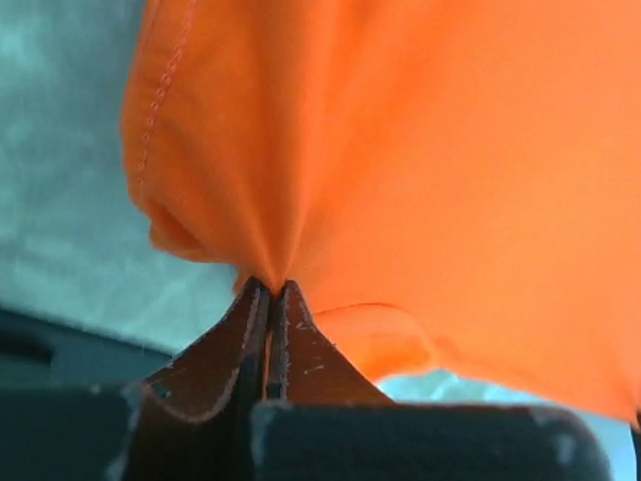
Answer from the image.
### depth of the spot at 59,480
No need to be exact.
3 cm.

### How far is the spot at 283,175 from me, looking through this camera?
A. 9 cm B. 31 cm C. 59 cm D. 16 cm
D. 16 cm

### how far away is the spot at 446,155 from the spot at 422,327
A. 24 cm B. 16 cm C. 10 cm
C. 10 cm

